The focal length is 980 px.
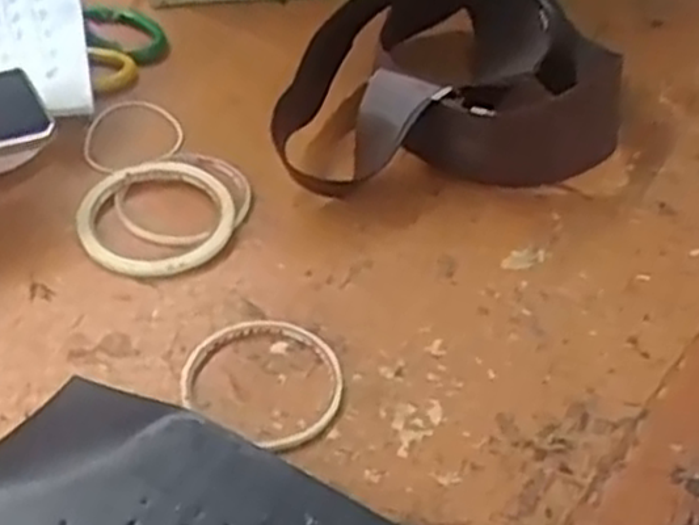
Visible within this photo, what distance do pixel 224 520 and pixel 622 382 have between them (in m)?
0.233

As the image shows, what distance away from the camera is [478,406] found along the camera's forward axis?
1.690 ft

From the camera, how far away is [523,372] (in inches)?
21.11

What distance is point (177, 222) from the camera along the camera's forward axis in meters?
0.607

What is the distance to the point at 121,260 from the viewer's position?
0.574 metres

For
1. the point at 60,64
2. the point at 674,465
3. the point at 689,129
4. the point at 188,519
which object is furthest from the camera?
the point at 689,129

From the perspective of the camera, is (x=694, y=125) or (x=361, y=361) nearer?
(x=361, y=361)

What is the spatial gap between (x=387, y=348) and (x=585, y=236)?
0.165m

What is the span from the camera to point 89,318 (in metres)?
0.545

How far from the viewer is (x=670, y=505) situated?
474 mm

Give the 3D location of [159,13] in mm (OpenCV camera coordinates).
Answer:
(-150, -195, 782)

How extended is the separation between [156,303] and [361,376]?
12.6 centimetres

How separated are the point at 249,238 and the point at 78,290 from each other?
10.6 centimetres

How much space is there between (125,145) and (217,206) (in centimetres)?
9.5

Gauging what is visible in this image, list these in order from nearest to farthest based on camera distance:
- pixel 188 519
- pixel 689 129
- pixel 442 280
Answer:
pixel 188 519 → pixel 442 280 → pixel 689 129

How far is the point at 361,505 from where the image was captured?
444 mm

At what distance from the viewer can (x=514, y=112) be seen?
1.996ft

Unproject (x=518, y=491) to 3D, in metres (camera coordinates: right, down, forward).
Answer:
(0.084, 0.113, 0.478)

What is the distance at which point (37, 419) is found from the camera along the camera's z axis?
0.491 metres

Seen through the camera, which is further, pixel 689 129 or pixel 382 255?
pixel 689 129

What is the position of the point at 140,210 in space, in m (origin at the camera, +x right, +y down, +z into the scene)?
(-0.130, -0.032, 0.610)

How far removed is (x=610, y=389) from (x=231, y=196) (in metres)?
0.260
